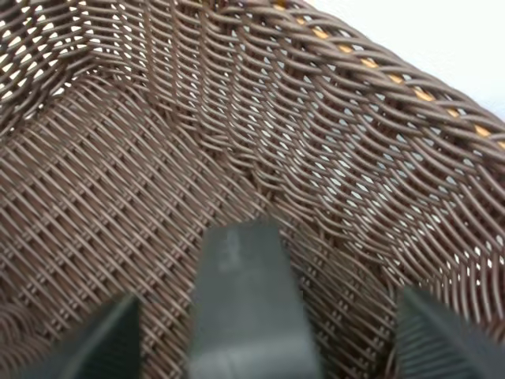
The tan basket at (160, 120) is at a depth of 0.27 meters.
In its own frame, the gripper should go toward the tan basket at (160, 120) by 0.06 meters left and 0.01 meters up.
